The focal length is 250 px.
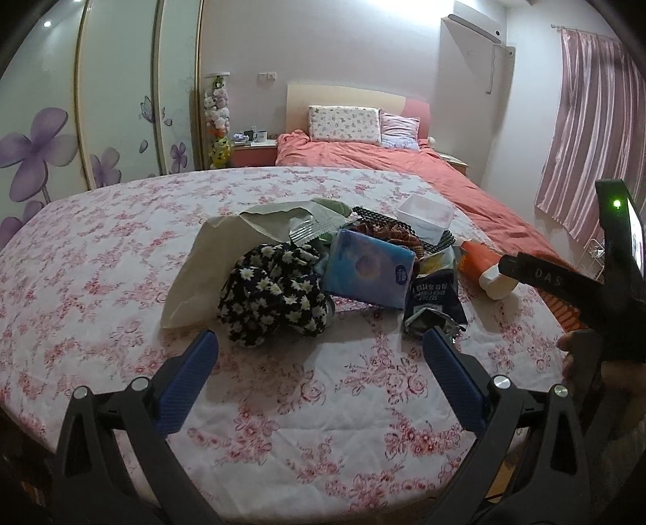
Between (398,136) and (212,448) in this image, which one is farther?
(398,136)

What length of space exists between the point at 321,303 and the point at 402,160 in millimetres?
1861

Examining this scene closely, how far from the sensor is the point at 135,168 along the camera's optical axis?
3.576 ft

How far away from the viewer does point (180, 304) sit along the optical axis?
0.166m

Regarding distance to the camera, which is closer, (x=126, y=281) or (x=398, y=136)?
(x=126, y=281)

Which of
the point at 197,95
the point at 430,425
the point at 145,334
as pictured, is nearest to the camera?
the point at 430,425

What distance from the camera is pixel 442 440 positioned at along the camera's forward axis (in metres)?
0.120

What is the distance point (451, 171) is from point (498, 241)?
108.5 cm

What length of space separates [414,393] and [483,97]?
11.016 feet

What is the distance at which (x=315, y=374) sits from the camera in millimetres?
161

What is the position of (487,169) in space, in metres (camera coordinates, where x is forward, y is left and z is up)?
(2.554, -2.166, 1.234)

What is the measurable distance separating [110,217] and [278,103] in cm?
218.6

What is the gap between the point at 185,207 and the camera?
0.345 meters

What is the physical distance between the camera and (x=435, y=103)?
2.078 meters

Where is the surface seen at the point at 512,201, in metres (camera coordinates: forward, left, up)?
(2.234, -2.261, 0.734)

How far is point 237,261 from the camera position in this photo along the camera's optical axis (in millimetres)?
170

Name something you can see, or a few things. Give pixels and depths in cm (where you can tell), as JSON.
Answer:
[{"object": "dark snack wrapper", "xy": [434, 299], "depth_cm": 20.0}, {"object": "orange paper cup", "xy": [485, 267], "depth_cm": 22.4}, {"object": "black studded mat", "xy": [384, 220], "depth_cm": 28.1}, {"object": "blue tissue pack", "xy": [368, 271], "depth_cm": 19.3}, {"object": "floral-covered table", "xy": [121, 283], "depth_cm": 20.5}, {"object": "clear plastic container", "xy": [424, 214]}]

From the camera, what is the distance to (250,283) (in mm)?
147
